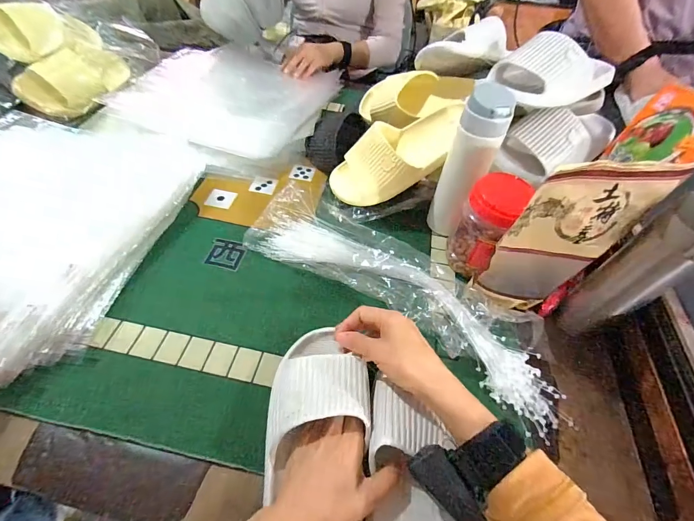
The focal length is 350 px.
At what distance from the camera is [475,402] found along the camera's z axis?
0.300 m

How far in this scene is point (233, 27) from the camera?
37.02 inches

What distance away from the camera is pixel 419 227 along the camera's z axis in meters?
0.600

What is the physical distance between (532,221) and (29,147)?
2.574ft

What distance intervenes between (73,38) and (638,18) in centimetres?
109.9

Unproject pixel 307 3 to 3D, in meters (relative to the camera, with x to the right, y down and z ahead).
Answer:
(-0.116, -0.758, 1.028)

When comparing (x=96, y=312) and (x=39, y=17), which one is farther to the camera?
(x=39, y=17)

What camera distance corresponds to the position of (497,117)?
43.1 cm

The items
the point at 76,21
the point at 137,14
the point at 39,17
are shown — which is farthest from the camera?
the point at 137,14

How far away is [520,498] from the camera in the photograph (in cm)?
25.3

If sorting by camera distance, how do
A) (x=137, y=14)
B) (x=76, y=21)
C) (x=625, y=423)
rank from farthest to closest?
(x=137, y=14) → (x=76, y=21) → (x=625, y=423)

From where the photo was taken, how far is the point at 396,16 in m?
0.958

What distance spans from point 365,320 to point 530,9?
7.293 feet

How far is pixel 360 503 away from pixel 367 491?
12mm

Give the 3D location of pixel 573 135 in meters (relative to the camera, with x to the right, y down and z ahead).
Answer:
(0.333, -0.184, 0.512)

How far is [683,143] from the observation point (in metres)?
0.433

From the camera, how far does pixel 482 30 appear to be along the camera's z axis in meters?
0.564

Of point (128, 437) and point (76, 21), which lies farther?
point (76, 21)

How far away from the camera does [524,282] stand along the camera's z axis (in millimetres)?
449

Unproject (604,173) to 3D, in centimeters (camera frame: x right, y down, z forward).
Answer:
(23.7, -8.0, 32.1)

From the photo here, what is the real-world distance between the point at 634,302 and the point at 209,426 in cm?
50.7

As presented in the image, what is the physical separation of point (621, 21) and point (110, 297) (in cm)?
98.0
